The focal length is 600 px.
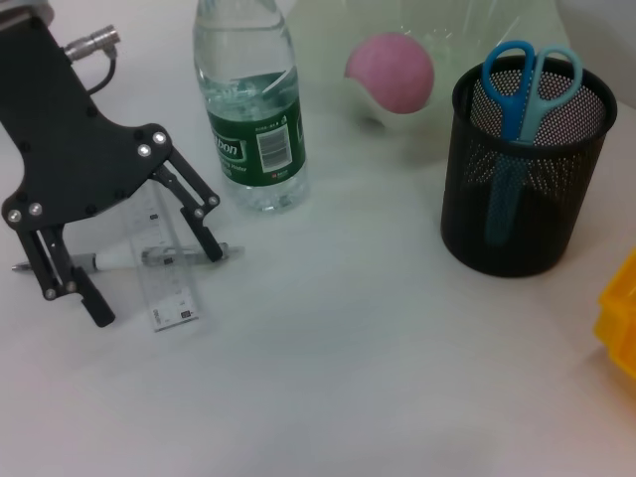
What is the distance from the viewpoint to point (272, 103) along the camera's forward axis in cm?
35.5

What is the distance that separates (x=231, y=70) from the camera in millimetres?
338

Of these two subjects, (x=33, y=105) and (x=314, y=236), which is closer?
(x=33, y=105)

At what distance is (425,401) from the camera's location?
320 mm

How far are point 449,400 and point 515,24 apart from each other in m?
0.326

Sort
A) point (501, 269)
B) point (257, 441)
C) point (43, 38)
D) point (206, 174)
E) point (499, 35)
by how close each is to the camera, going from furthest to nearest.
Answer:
point (499, 35), point (206, 174), point (501, 269), point (257, 441), point (43, 38)

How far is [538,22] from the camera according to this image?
0.474 metres

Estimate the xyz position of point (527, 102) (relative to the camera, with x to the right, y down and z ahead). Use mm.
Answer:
(113, -77, 340)

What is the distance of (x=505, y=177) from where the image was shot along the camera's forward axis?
1.032 ft

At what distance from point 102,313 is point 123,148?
108 millimetres

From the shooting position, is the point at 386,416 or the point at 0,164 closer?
the point at 386,416

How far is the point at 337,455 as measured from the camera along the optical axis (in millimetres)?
303

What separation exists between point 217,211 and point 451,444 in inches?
8.78

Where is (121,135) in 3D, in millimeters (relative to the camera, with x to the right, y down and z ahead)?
(-99, -51, 296)

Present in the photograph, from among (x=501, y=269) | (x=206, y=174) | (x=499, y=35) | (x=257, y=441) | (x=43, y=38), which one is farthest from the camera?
(x=499, y=35)

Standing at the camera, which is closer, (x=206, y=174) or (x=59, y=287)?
(x=59, y=287)

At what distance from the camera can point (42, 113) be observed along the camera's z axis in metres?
0.285

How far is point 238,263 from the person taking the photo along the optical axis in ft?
1.286

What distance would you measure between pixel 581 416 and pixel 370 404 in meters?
0.107

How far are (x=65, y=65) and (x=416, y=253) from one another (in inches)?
8.95

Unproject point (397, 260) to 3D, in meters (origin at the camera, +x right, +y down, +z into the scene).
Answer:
(0.046, 0.013, 0.385)

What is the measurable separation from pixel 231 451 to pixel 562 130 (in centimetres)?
25.9

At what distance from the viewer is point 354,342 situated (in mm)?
346
